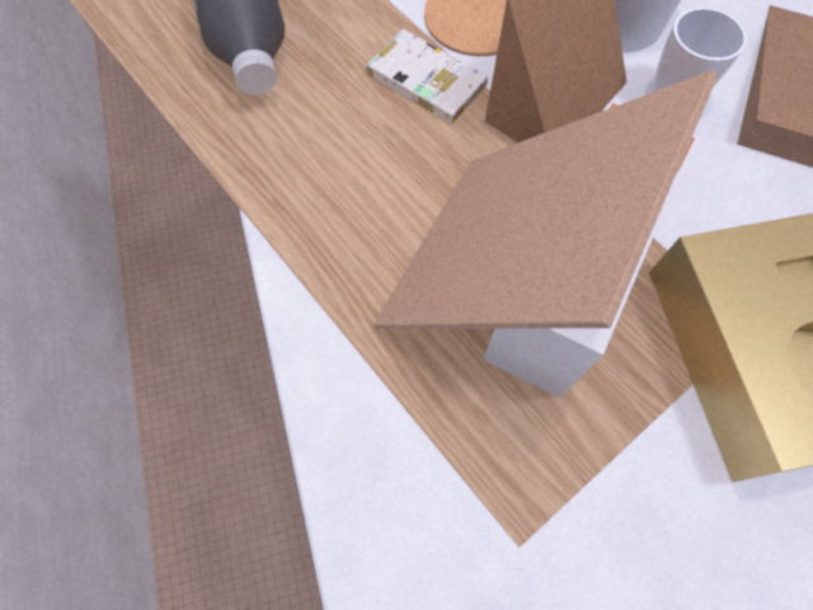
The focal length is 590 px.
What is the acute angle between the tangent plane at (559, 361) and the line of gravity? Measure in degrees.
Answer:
0
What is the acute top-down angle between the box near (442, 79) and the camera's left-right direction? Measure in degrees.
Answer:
37
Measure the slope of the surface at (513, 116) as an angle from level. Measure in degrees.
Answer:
90
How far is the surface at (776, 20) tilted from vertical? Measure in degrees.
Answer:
80
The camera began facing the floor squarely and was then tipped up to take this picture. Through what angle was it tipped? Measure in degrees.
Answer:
23
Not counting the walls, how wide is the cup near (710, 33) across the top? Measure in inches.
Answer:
1.8
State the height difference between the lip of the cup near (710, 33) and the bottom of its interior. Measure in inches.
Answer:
2.2
